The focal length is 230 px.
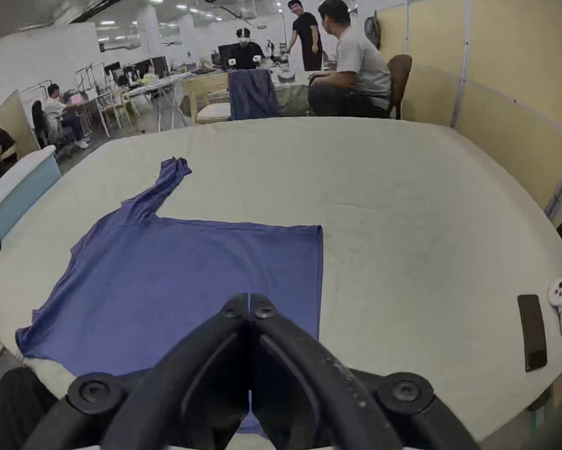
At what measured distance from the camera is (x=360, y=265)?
38.6 centimetres

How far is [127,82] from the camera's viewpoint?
4273 millimetres

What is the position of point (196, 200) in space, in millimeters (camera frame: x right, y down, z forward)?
(-217, -59, 546)

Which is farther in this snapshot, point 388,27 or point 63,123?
point 63,123

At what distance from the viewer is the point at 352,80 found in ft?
3.531

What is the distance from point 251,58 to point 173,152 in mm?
2670

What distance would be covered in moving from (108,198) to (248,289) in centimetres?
57.0

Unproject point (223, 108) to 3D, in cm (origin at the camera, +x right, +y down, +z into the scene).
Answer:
(-39.0, -80.7, 137.9)

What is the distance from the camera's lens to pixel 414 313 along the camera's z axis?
30.8cm

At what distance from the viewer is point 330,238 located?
17.18 inches

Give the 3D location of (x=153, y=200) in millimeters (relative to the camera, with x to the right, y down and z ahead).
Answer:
(-343, -59, 540)

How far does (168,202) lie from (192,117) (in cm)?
109.4

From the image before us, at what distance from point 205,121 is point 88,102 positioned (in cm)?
289.2

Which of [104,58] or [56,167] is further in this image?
[104,58]

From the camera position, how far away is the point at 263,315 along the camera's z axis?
0.299 feet

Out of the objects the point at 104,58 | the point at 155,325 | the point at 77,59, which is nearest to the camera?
the point at 155,325

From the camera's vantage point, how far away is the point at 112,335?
28.2cm

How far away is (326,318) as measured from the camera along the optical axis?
1.053ft

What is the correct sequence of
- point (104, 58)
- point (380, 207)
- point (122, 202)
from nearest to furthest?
point (380, 207) → point (122, 202) → point (104, 58)

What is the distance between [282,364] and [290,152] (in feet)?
2.302

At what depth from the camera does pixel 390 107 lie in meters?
1.206

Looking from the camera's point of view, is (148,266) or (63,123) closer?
(148,266)

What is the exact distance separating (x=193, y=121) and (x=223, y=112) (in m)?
0.245
